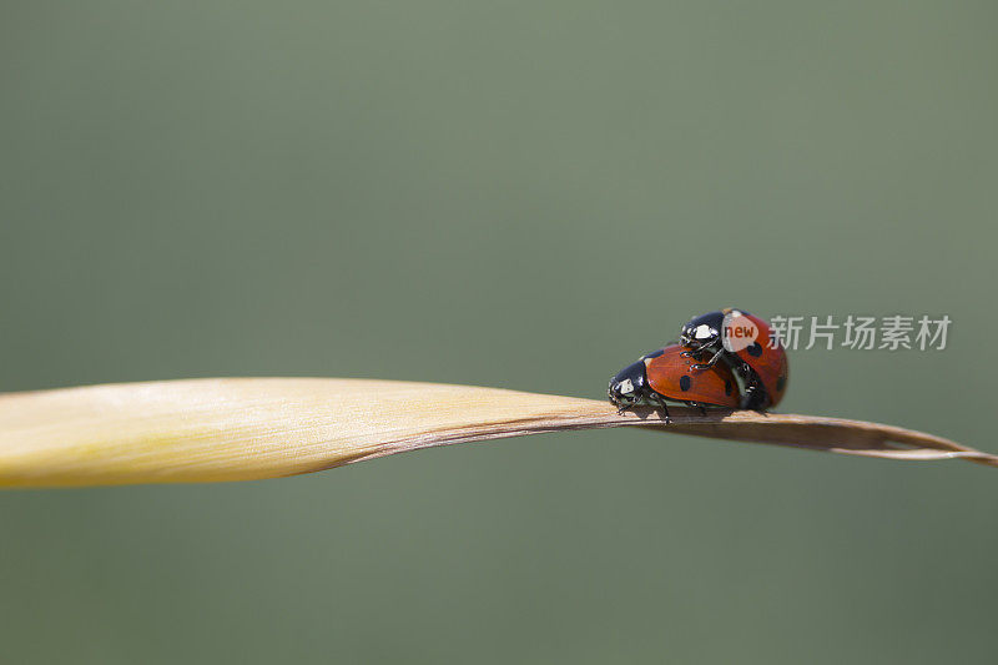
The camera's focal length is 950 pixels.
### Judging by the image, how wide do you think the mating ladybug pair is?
0.5 cm.

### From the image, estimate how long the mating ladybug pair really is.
1.0 cm.

